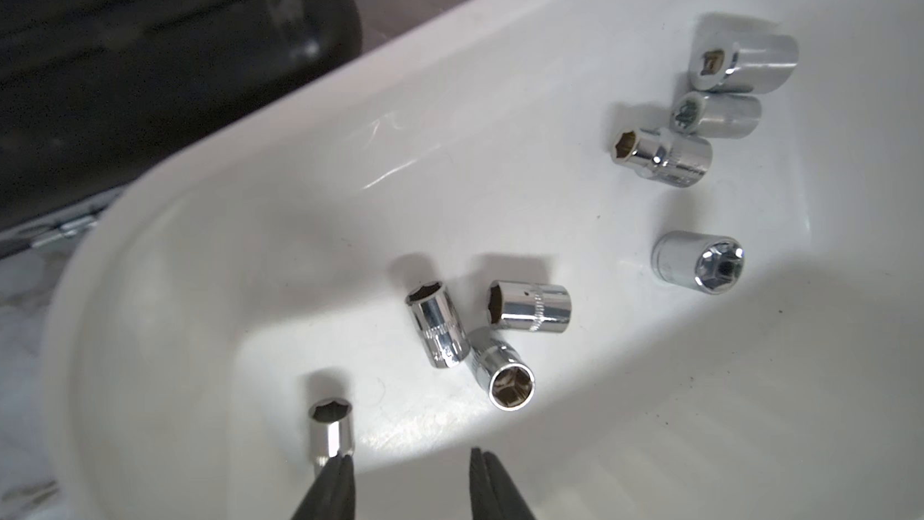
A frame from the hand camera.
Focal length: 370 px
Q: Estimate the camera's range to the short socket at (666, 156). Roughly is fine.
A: 127 mm
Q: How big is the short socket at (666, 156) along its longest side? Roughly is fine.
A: 32 mm
